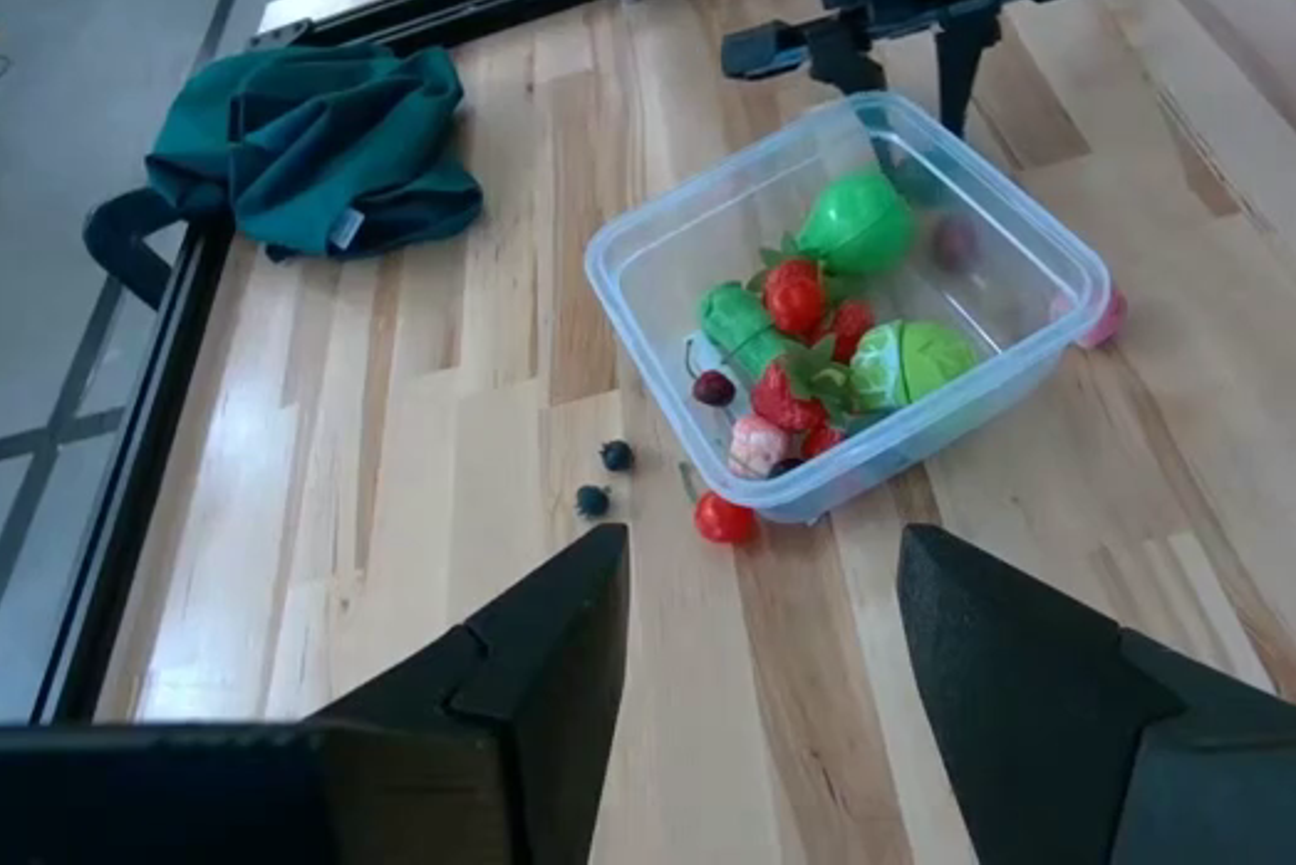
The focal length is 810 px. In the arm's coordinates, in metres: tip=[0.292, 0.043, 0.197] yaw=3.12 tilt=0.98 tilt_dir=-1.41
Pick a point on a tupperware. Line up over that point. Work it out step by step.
Tupperware: at (848, 298)
Going straight down, the gripper lands at: (895, 815)
Gap right in the picture ≈ 0.008 m (measured in the arm's xy plane; from this camera angle, the point appears left of the landing spot)
Gap up in the picture ≈ 0.219 m
Picture right, in the arm's axes = (cos(yaw), sin(yaw)) = (cos(3.12), sin(3.12)) = (-1.000, 0.022)
Picture up, in the arm's axes = (-sin(yaw), cos(yaw)) = (-0.022, -1.000)
Move = gap right × picture right + gap up × picture up = 0.008 × (-1.000, 0.022) + 0.219 × (-0.022, -1.000) = (-0.013, -0.219) m
Target = tip + move = (0.292, 0.043) + (-0.013, -0.219) = (0.279, -0.176) m
Distance to move = √((-0.013)² + (-0.219)²) = 0.219 m
Lined up already (within 0.02 m)? 0.219 ≥ 0.02, so no
